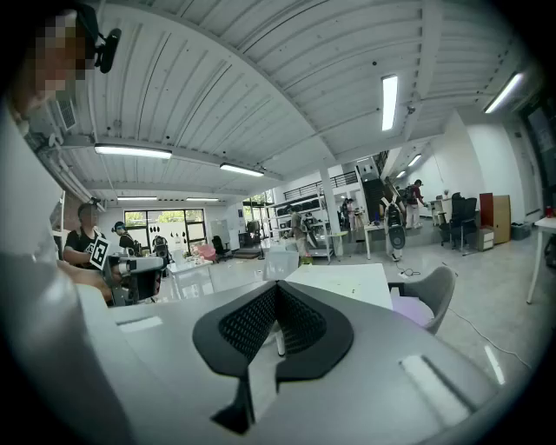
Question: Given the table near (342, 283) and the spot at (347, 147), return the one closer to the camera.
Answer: the table near (342, 283)

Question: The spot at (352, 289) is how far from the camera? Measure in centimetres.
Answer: 63.6 centimetres

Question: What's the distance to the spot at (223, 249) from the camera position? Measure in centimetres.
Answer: 535.8 centimetres

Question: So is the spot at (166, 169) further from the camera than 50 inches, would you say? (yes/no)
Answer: yes

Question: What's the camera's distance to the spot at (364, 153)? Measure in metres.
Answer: 3.047 metres

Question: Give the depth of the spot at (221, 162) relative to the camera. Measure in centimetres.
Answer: 270.9 centimetres

